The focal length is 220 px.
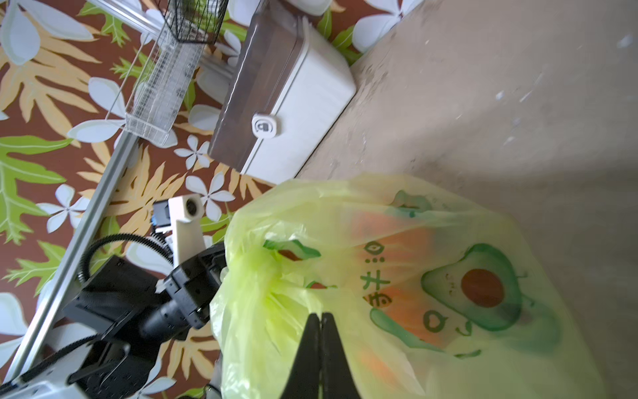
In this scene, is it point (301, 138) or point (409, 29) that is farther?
point (301, 138)

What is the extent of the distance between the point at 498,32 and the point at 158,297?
48.4 cm

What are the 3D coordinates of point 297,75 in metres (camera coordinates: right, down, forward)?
(-0.036, -0.210, 0.409)

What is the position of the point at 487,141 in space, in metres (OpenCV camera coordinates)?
(0.160, -0.050, 0.210)

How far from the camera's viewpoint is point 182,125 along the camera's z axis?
0.668m

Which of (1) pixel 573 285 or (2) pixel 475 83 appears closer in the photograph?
(1) pixel 573 285

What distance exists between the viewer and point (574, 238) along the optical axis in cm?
14.4

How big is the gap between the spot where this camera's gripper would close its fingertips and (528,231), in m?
0.172

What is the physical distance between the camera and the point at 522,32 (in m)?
0.215

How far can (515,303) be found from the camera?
149 mm

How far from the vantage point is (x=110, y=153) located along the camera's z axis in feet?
1.891

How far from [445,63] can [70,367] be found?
1.895 feet

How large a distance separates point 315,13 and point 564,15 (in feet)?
1.400

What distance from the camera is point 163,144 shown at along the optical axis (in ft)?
1.978

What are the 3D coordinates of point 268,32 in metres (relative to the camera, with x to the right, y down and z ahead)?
(-0.080, -0.254, 0.365)

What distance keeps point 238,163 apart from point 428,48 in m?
0.434

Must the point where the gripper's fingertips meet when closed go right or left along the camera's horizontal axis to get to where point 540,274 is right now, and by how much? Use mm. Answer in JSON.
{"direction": "right", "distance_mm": 148}

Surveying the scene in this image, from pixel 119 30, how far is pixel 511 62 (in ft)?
2.860

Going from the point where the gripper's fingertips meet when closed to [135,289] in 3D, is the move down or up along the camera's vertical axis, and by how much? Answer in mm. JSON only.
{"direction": "down", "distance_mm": 49}

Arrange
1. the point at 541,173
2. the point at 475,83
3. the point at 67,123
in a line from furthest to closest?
the point at 67,123
the point at 475,83
the point at 541,173

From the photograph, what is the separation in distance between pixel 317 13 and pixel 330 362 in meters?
0.587

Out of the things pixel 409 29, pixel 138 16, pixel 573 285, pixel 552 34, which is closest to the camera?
pixel 573 285

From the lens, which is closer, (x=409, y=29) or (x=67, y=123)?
(x=409, y=29)

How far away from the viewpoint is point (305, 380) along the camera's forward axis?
62 mm

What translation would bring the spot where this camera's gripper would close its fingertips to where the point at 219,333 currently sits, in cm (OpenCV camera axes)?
(-5.6, 2.0, 3.2)

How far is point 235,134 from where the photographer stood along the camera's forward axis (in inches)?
19.27

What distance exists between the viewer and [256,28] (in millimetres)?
361
